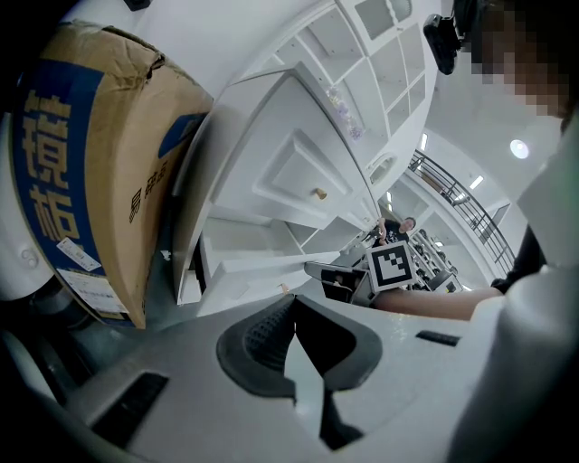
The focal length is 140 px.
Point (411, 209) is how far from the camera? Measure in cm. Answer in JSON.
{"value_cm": 334.6}
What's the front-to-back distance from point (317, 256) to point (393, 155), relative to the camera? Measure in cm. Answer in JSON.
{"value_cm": 109.7}
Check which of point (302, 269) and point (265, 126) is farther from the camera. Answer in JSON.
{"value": "point (302, 269)"}
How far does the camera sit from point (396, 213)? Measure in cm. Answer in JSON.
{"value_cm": 368.1}
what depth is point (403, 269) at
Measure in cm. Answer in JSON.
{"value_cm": 15.5}
